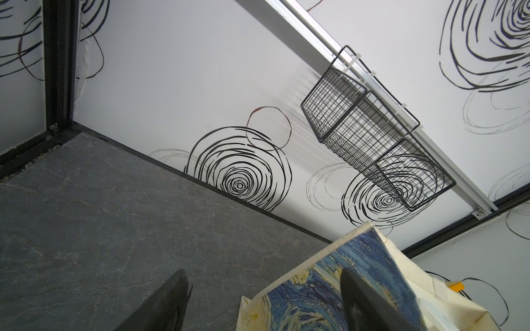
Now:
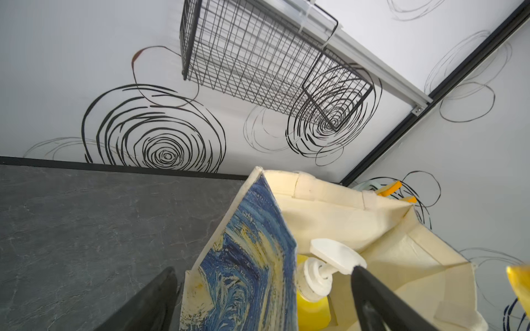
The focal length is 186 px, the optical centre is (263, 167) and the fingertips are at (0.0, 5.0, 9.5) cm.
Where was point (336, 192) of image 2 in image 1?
[410, 268]
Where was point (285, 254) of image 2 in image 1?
[398, 302]
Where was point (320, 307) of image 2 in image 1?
out of view
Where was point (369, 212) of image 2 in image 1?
[440, 302]
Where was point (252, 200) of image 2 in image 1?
[356, 247]
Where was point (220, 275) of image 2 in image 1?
[296, 309]
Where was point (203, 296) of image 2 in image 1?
[258, 326]
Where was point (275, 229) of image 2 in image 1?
[386, 278]
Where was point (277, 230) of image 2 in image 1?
[388, 279]
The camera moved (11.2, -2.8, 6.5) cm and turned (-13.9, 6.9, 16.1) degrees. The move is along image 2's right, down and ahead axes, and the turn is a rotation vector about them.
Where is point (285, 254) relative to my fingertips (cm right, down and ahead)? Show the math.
Same point in image 1: (398, 302)
Lens distortion: small
Corrected for the turn = (398, 302) rotated by (13.9, -6.9, -16.1) degrees = (375, 205)
Parallax in x = 375 − 285 = 90 px
Pixels from centre = 375 − 263 = 112 px
Depth = (focal length × move right − pixels from centre × move ahead) ÷ parallax = (186 × 11.2 − 112 × 6.5) ÷ 90 = (2083.2 − 728) ÷ 90 = 1355.2 ÷ 90 = 15.1 cm
Right of the camera ≈ 1.8 cm
Down from the camera ≈ 6.6 cm
From the fingertips = (right, down, depth) − fingertips = (1.8, 6.6, 15.1) − (0.0, 5.0, 9.5) = (1.8, 1.6, 5.6) cm
Between the fingers? no
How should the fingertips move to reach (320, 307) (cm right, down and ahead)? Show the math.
Same point in image 1: out of view, so can't triangulate
Estimated depth ≈ 19.5 cm
Right of the camera ≈ 6.0 cm
Down from the camera ≈ 13.8 cm
From the fingertips = (right, down, depth) − fingertips = (6.0, 13.8, 19.5) − (0.0, 5.0, 9.5) = (6.0, 8.8, 10.0) cm
Between the fingers? no
